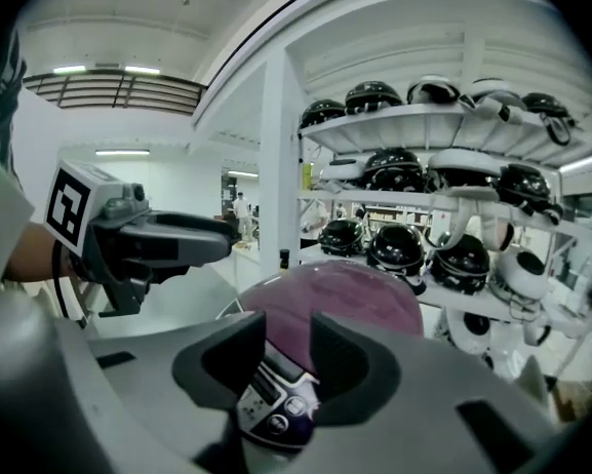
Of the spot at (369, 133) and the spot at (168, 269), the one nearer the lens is the spot at (168, 269).
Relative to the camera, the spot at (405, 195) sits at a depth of 59.9 cm.
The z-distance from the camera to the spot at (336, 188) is 80.1 cm.
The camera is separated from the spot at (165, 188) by 307.4 cm.
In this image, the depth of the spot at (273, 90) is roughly 86.2 cm.
